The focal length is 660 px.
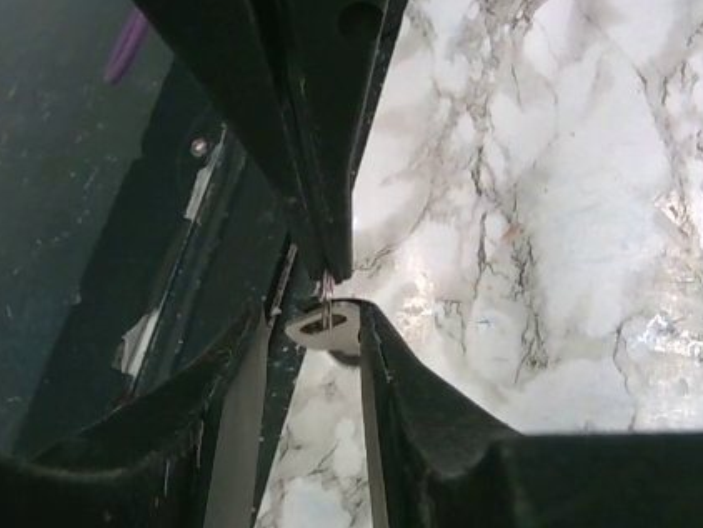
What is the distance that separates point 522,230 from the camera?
13.09 inches

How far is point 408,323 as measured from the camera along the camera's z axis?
33.0 cm

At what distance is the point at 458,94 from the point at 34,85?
320mm

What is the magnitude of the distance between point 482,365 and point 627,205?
4.22 inches

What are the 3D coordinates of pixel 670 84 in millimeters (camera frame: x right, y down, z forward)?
(168, -95, 342)

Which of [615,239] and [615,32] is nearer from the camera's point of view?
[615,239]

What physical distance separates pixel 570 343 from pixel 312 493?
0.139 metres

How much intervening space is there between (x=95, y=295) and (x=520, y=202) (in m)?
0.250

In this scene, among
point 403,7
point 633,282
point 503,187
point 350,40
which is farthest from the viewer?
point 403,7

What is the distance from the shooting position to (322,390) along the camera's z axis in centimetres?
32.8

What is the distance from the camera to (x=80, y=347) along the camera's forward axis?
375mm

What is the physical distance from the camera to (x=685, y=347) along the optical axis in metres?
0.291

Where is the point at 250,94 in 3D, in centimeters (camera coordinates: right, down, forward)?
(-1.9, -3.1, 11.9)

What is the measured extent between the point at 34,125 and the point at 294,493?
32.6cm

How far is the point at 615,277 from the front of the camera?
1.020 ft

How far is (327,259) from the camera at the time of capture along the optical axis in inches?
6.35

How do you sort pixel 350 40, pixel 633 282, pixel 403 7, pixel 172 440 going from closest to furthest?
pixel 172 440, pixel 350 40, pixel 633 282, pixel 403 7

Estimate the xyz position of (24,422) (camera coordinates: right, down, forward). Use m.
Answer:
(-0.185, 0.089, 0.366)

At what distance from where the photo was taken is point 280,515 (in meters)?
0.310

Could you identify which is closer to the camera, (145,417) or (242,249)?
(145,417)

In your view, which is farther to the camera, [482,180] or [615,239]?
[482,180]

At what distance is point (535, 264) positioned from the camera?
12.75 inches

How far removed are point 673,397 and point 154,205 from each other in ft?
0.986
